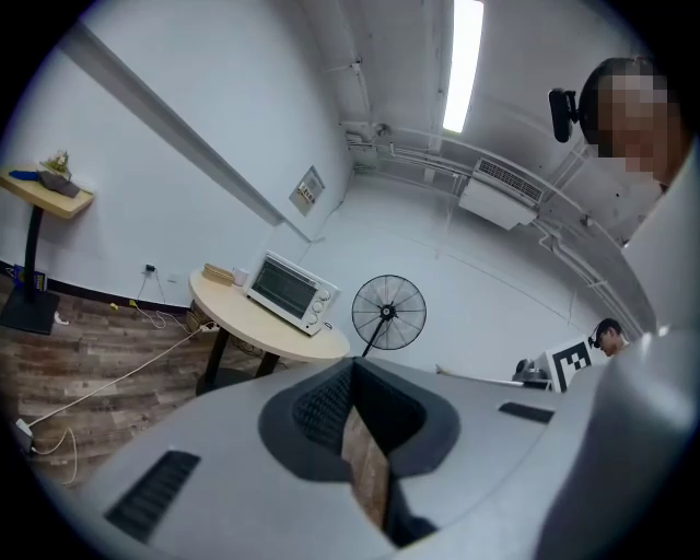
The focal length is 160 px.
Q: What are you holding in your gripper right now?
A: I'm not holding anything; my gripper is empty.
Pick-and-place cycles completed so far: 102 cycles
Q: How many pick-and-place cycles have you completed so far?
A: I have completed 102 cycles so far.
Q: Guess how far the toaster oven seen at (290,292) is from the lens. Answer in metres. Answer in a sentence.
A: The toaster oven seen at (290,292) sits about 0.76 m away.
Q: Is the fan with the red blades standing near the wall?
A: There's a fan near the wall, but it's black.
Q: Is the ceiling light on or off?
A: It's on.
